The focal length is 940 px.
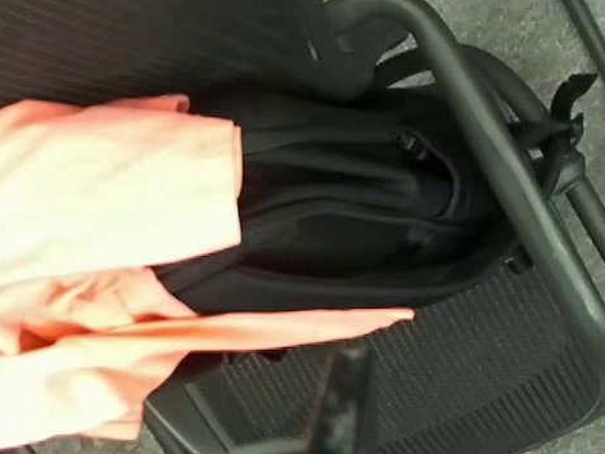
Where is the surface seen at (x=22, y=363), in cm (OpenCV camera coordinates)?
(-16.1, 8.0, 57.7)

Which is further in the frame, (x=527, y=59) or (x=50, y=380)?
(x=527, y=59)

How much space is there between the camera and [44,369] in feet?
1.905

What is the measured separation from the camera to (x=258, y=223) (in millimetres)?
580

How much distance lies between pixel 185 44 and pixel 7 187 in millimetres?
125

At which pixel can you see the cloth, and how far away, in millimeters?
(64, 199), 525 millimeters

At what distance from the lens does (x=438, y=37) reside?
2.144ft

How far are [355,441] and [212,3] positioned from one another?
41.5cm

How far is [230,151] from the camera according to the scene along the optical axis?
0.533m

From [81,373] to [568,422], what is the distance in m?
0.577

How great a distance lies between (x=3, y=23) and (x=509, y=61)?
0.955 m

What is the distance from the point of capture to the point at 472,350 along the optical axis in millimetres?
973

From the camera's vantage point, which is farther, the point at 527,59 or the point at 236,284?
the point at 527,59

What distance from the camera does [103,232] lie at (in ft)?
1.701

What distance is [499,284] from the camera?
912 millimetres

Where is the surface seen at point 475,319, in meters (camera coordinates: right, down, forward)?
(0.178, 0.095, 0.950)

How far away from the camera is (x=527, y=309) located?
0.921m

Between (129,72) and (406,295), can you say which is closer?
(129,72)

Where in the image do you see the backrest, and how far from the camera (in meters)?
(64, 32), 0.504 meters
